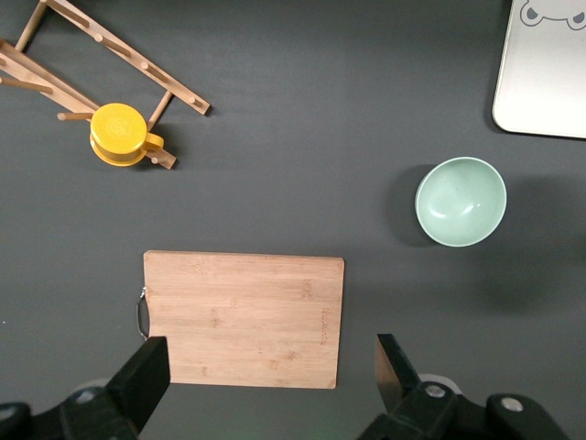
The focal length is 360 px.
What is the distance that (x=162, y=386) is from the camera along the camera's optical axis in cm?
14.5

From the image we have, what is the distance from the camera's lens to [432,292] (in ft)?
1.993

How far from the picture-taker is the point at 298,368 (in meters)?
0.622

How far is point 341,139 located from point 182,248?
0.317m

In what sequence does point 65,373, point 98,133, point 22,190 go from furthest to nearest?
point 65,373 → point 22,190 → point 98,133

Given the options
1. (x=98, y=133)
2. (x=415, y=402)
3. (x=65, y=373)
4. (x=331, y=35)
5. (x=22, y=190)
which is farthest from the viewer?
(x=65, y=373)

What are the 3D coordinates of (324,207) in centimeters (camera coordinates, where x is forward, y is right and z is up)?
(58.2, 4.7, 2.6)

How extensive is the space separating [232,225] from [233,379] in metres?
0.276

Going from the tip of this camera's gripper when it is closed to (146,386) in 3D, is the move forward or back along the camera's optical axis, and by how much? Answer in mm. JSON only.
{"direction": "back", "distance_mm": 35}

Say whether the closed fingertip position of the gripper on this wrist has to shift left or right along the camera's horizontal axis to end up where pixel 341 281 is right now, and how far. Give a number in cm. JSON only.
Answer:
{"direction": "right", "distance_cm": 8.6}

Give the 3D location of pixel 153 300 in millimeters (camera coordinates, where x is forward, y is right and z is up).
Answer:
(600, -242, -130)

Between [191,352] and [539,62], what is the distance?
0.732m

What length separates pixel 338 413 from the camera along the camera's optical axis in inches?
25.59

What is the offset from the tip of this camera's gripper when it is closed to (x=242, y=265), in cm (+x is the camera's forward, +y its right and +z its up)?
(42.4, -7.8, -0.6)

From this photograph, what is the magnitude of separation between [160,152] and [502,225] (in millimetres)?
565

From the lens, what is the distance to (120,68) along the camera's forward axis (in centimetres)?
54.3

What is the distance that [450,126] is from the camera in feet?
1.830

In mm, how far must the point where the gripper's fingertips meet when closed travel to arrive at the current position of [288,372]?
501

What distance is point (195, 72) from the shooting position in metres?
0.544

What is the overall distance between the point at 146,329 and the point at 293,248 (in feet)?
0.976

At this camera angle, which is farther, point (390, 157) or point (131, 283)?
point (131, 283)

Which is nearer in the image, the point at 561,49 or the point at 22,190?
the point at 561,49

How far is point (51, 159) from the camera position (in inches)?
22.40

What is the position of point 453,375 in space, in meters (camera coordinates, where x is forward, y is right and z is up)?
(0.635, 0.285, -0.273)

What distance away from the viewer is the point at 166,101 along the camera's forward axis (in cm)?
54.5

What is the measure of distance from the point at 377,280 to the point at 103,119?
18.62 inches

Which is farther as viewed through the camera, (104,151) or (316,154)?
(316,154)
